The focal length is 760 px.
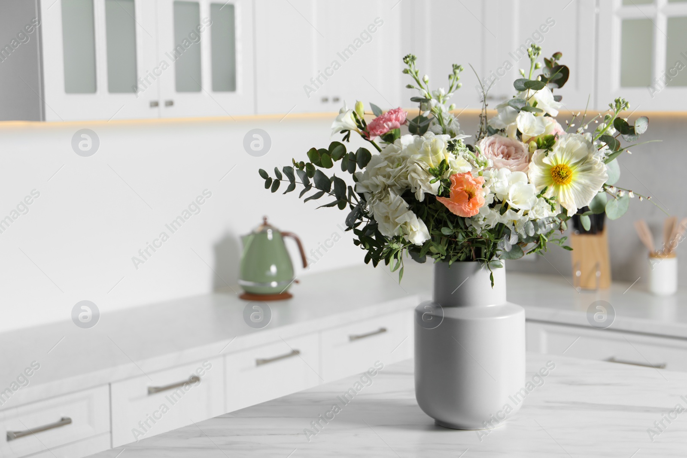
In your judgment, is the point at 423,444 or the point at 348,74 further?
the point at 348,74

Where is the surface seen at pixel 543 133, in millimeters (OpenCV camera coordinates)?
(299, -142, 1129)

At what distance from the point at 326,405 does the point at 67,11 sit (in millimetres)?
1342

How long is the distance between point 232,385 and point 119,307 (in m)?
0.58

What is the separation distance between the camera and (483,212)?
3.59ft

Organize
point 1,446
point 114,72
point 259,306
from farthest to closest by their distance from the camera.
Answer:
point 259,306 > point 114,72 > point 1,446

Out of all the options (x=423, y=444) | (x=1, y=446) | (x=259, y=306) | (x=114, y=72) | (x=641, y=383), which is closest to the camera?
(x=423, y=444)

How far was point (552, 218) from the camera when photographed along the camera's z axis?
1131mm

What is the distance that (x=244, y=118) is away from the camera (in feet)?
9.49

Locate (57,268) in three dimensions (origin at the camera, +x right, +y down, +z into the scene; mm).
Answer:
(-928, 128, 2451)

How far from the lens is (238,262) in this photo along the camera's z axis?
303 centimetres

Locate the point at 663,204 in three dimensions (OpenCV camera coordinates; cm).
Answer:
(127, -10, 299)

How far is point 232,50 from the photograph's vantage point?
8.27 ft

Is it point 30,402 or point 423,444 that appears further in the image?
point 30,402

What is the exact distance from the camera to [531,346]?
106 inches

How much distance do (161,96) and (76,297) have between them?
737 millimetres

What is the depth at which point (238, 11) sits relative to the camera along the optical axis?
2.52 meters

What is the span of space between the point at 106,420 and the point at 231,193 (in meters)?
1.19

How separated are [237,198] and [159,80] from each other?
31.4 inches

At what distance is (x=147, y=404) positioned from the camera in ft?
6.85

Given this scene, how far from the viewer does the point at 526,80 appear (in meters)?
1.17

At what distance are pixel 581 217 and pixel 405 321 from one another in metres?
1.69
